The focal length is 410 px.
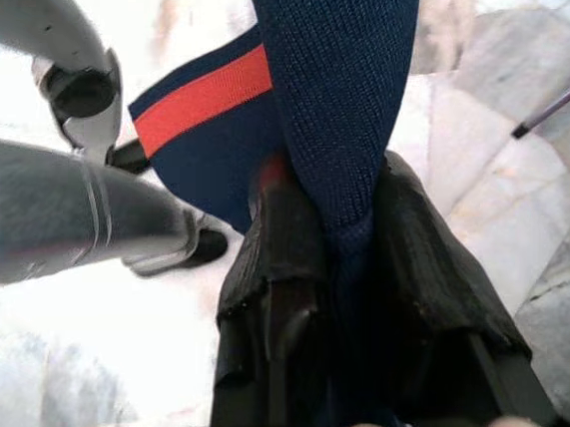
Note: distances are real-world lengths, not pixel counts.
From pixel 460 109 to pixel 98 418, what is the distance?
3.223 ft

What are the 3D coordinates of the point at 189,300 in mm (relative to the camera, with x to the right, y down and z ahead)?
(-188, 172, 804)

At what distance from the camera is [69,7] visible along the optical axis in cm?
39.1

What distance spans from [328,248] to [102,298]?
2.701 ft

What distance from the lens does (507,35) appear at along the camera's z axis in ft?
3.122

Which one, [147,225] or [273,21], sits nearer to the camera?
[273,21]

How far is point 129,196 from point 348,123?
321 millimetres

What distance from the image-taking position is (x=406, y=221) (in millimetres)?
62

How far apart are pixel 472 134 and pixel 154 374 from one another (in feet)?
2.763

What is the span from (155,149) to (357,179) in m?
0.074

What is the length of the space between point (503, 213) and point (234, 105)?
932mm

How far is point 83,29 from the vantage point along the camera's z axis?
0.418 metres

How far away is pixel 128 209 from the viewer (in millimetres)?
346

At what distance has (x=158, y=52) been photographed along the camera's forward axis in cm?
86.2

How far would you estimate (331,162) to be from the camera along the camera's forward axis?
0.211 feet

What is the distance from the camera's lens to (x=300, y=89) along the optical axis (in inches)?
2.47

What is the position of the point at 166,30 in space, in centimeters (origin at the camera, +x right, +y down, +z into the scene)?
(-25.6, -39.5, 87.1)

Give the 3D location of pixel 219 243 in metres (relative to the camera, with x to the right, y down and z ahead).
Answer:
(-0.129, 0.059, 0.802)

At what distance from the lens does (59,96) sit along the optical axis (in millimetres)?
459

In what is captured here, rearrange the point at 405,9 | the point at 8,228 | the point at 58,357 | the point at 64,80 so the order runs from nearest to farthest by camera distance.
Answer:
the point at 405,9, the point at 8,228, the point at 64,80, the point at 58,357

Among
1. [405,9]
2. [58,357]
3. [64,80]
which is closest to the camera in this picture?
[405,9]

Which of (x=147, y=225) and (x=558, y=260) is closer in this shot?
(x=147, y=225)

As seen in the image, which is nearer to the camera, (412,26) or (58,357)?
(412,26)
